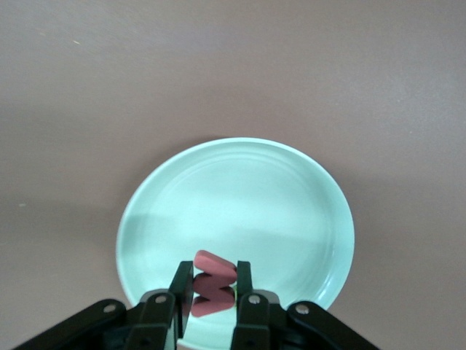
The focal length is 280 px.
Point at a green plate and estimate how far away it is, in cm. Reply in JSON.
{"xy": [238, 198], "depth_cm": 24.2}
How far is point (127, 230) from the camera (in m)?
0.221
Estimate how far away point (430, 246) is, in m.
0.278
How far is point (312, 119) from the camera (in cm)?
23.7
